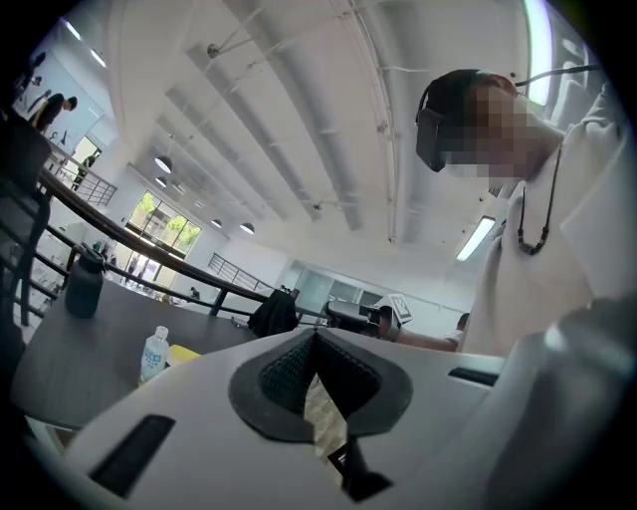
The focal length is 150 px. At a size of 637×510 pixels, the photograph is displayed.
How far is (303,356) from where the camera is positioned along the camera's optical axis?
0.089m

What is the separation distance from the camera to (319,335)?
0.322 ft

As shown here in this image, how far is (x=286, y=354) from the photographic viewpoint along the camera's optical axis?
75 millimetres

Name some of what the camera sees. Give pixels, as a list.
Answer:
- clear bottle (151, 354)

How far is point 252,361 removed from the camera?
6.4 centimetres

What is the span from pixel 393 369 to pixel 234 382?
2.89 inches

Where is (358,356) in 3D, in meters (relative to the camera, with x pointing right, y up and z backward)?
(0.022, -0.055, -0.072)

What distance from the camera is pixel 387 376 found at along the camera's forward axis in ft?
0.180

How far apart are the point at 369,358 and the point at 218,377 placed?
0.075 meters

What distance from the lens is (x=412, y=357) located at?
0.065 m

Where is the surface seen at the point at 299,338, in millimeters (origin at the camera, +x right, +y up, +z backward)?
(-14, -55, -93)

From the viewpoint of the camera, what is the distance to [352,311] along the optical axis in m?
0.295

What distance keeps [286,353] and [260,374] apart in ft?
0.067

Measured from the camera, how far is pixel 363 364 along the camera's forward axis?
66mm
